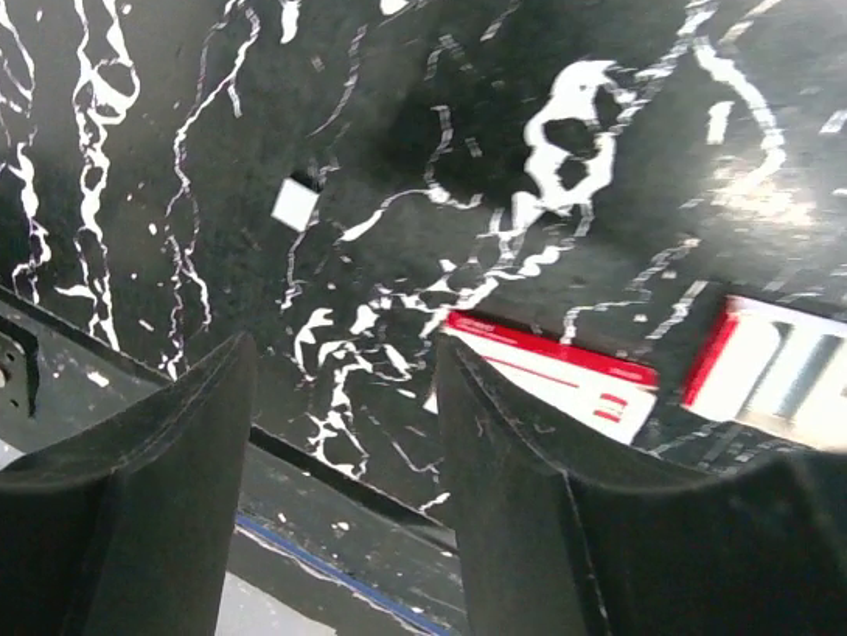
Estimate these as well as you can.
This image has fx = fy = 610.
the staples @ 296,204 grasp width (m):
0.014
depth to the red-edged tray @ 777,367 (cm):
17.9
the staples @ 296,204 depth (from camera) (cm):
20.9
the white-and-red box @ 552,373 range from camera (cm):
19.7
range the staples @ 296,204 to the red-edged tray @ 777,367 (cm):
15.7
